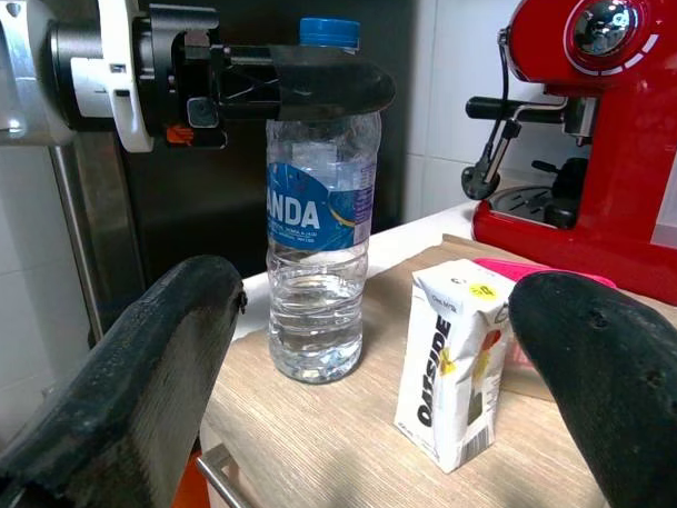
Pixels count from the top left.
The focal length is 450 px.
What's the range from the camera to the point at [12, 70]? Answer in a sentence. The estimated depth of the point at [12, 70] from the camera is 18.1 centimetres.
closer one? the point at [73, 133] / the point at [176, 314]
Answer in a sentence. Of the point at [73, 133] and the point at [176, 314], the shallower in depth is the point at [176, 314].
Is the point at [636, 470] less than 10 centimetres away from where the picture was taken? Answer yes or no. yes
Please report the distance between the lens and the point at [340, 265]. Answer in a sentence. The camera is separated from the point at [340, 265] by 26.3 centimetres.
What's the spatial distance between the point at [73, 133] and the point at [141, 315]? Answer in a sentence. The distance separating the point at [73, 133] and the point at [141, 315] is roughly 17.8 centimetres.
